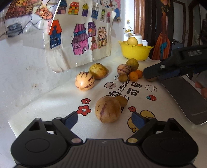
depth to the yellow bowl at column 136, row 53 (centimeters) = 47
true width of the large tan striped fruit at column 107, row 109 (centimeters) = 5
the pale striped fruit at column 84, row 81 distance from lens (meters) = 0.23
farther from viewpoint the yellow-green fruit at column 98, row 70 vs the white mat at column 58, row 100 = yellow-green fruit
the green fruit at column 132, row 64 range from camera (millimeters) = 353
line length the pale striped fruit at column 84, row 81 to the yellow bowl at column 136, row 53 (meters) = 0.37
